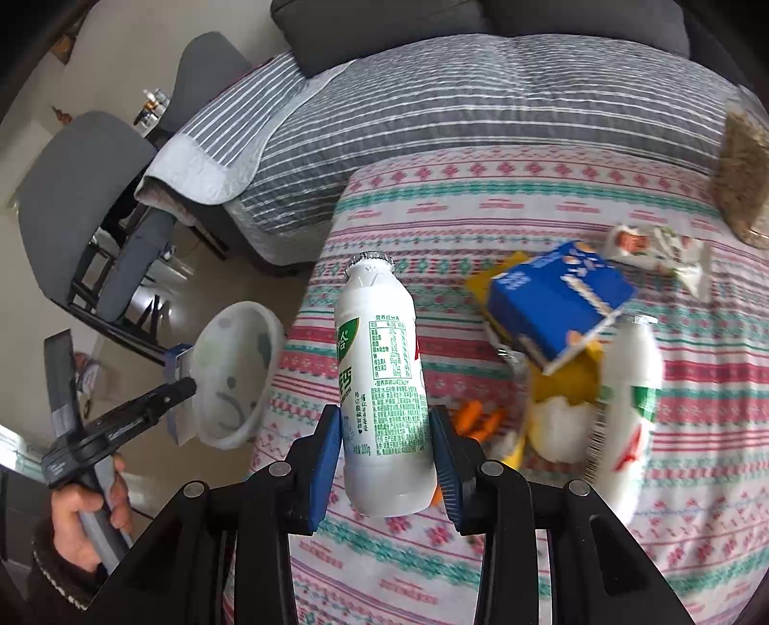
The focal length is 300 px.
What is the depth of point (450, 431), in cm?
9.8
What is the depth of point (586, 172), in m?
0.20
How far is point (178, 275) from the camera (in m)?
1.33
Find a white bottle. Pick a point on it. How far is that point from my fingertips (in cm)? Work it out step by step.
Where the fingertips would meet: pixel (389, 420), depth ≈ 12.9 cm
White bottle: pixel (382, 385), depth ≈ 10.9 cm
Ahead = object depth - fingertip depth = 10.9 - 12.9 = -2.0 cm
Right of the fingertips ≈ -0.3 cm
Down from the fingertips ≈ -1.9 cm
Distance = sqrt(ahead^2 + right^2 + down^2) = sqrt((-2.0)^2 + (-0.3)^2 + (-1.9)^2) = 2.8 cm
